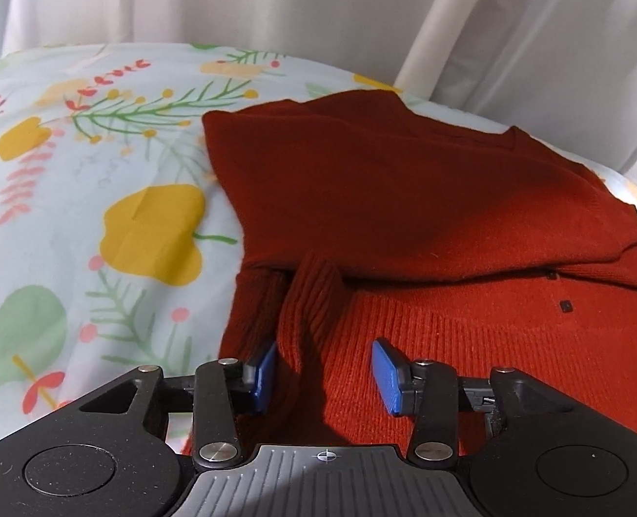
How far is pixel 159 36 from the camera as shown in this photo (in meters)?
0.378

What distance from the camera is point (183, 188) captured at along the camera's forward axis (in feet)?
0.765

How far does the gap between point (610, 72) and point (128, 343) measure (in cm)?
66.6

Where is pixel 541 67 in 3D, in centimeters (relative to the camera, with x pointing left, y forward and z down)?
(-31.4, 39.7, -27.3)

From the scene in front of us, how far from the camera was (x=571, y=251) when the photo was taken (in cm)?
23.3

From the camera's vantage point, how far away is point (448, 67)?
1.370 ft

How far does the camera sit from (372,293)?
0.183 m

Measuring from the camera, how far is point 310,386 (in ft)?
0.474

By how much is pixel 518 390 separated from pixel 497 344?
0.097 m

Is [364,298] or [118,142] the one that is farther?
[118,142]

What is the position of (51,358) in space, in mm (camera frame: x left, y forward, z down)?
(136, 144, 50)

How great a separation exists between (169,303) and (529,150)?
1.299 feet

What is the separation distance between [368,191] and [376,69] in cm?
27.0

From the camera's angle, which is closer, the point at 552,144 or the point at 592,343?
the point at 592,343

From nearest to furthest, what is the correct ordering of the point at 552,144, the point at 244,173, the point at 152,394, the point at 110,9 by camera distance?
1. the point at 152,394
2. the point at 244,173
3. the point at 110,9
4. the point at 552,144

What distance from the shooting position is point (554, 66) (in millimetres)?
390

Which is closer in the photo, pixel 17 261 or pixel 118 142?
pixel 17 261

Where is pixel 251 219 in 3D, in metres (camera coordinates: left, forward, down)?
(0.039, 0.209, -0.022)

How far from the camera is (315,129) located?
0.264 metres

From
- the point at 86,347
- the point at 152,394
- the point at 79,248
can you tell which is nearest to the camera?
the point at 152,394

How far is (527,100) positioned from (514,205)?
0.310 metres

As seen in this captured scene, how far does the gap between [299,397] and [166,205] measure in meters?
0.151

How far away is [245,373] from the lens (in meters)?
0.104
